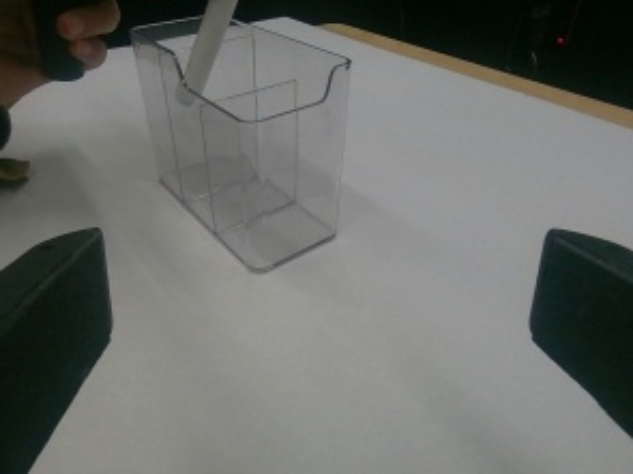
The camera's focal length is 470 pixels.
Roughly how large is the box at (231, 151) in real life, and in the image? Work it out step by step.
True span ≈ 12.9 cm
Opposite edges: (224, 242), (243, 24)
Span in the image = sqrt((243 - 224)^2 + (242 - 24)^2) = 219 px
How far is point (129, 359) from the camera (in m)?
0.204
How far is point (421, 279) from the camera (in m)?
0.244
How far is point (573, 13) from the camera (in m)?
2.033
